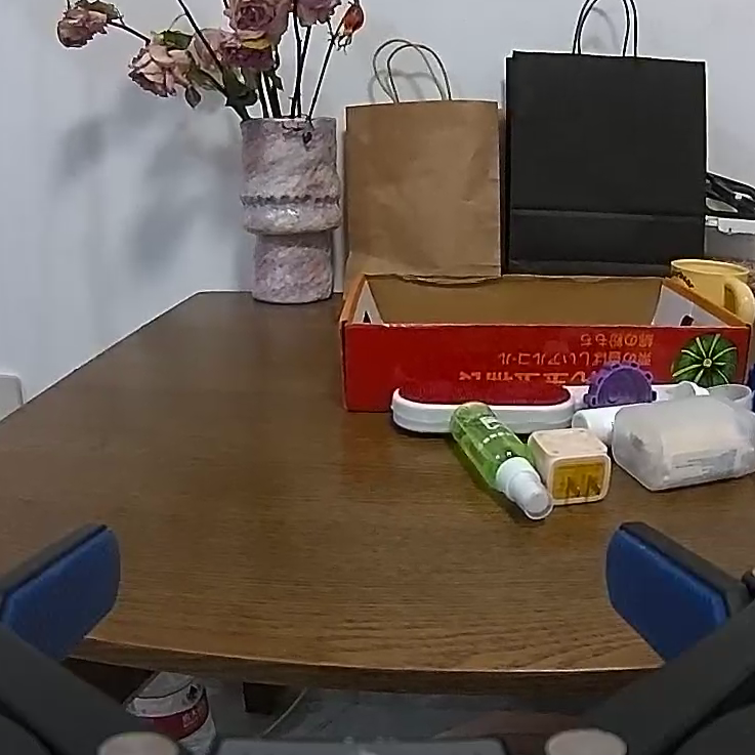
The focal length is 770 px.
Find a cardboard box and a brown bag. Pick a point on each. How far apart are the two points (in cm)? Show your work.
Cardboard box: pixel (406, 330), depth ≈ 57.5 cm
Brown bag: pixel (422, 164), depth ≈ 98.5 cm
Offset in the image plane ≈ 22.7 cm
Depth offset = 98.5 - 57.5 = 41.0 cm
Distance = sqrt(offset in the image plane^2 + depth offset^2) = sqrt(22.7^2 + 41.0^2) = 46.9 cm
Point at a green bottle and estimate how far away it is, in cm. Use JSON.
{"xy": [485, 442], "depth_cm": 46.7}
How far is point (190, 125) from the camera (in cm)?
107.1
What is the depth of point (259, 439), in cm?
54.7
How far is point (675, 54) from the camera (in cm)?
96.0
